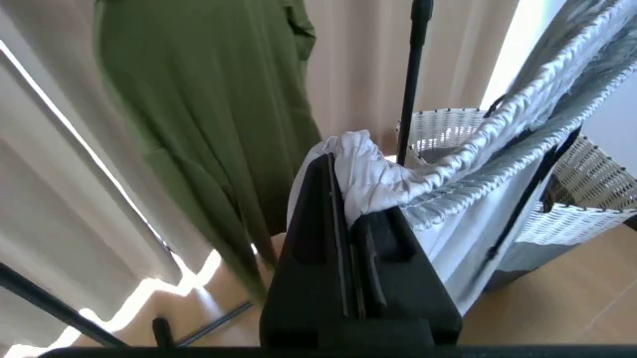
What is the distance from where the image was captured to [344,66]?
810 mm

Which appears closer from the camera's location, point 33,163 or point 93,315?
point 33,163

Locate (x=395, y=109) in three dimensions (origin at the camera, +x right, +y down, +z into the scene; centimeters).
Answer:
(24.7, -21.8, 100.8)

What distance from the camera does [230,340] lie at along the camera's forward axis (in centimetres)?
92.9

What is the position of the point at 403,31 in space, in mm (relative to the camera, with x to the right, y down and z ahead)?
(225, -384, 830)

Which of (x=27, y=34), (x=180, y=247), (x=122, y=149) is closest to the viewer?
(x=27, y=34)

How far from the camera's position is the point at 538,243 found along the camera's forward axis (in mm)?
693

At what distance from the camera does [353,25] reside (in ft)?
2.450

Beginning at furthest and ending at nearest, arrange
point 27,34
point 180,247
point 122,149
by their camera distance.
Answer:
point 180,247 > point 122,149 > point 27,34

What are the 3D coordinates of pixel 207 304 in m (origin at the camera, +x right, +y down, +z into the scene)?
(-0.338, 0.389, 0.997)

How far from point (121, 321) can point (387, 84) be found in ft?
3.440

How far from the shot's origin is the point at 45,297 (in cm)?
48.0

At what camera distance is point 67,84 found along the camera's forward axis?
21.05 inches

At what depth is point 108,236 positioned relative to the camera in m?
0.756

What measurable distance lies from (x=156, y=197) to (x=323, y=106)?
476mm

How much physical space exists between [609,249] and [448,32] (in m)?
0.908

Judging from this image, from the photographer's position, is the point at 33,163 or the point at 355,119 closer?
the point at 33,163

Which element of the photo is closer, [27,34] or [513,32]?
[27,34]

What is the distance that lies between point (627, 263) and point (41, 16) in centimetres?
161.2

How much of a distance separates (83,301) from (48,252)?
0.205 meters

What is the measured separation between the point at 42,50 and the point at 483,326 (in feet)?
3.926

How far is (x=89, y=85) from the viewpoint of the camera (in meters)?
0.557

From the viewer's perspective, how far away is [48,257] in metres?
0.712
